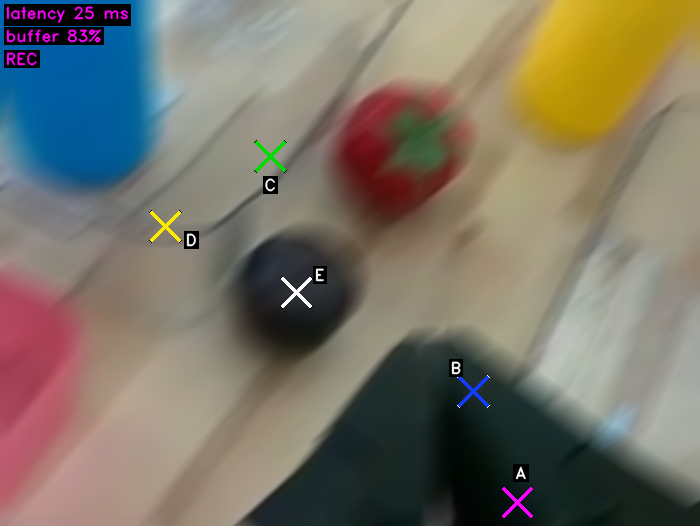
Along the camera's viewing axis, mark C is 43.9 centimetres out.
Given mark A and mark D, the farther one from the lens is mark D.
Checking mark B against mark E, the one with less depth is mark B.
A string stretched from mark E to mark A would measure 28.2 centimetres.
